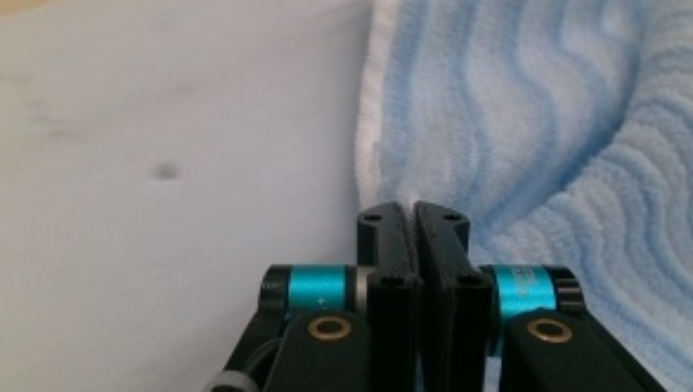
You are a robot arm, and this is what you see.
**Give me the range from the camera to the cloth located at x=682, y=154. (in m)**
I'd say 0.141 m.

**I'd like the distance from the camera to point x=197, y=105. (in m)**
That's 0.164 m.

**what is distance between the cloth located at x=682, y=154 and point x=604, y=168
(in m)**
The distance is about 0.024 m.

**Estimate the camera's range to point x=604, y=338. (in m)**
Roughly 0.074 m from the viewpoint.

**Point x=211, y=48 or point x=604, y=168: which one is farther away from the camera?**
I think point x=211, y=48.

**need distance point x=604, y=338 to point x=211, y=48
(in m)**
approx 0.153 m

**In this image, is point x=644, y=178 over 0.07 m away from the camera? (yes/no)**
Yes

